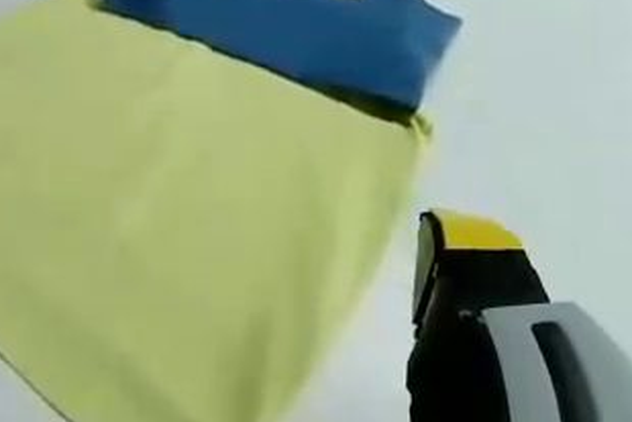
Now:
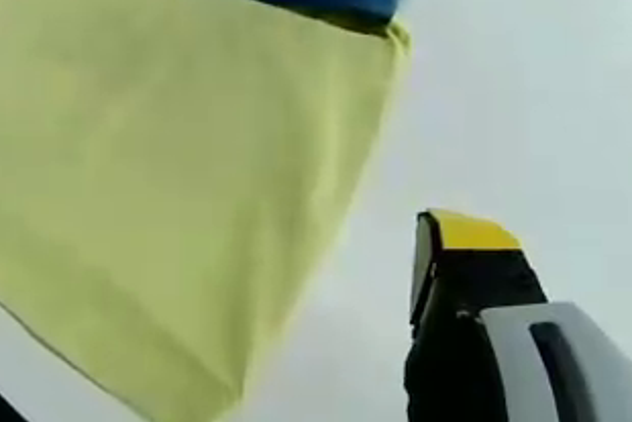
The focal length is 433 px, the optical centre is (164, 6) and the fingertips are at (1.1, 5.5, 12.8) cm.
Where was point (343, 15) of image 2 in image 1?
[367, 99]
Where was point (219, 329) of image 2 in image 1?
[229, 409]
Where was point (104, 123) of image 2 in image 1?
[122, 191]
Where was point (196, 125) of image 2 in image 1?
[215, 205]
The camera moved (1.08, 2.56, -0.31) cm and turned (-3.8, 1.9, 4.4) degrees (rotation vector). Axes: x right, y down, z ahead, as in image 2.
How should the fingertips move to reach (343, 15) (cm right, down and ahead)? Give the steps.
Same point in image 1: (367, 99)
Lens distortion: too large to triangulate
Depth ~ 25.6 cm
Right of the camera ~ 11.3 cm
Down from the camera ~ 0.5 cm
Offset = (right, down, depth) - fingertips = (11.3, 0.5, 25.6) - (1.1, 5.5, 12.8) = (10.2, -5.0, 12.8) cm
Is that point where the fingertips would close? no
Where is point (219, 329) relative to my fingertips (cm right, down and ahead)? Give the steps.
Same point in image 1: (229, 409)
Lens distortion: too large to triangulate
Depth ~ 12.3 cm
Right of the camera ~ 2.0 cm
Down from the camera ~ 11.6 cm
Offset = (right, down, depth) - fingertips = (2.0, 11.6, 12.3) - (1.1, 5.5, 12.8) = (0.9, 6.1, -0.5) cm
Is that point where the fingertips would close? no
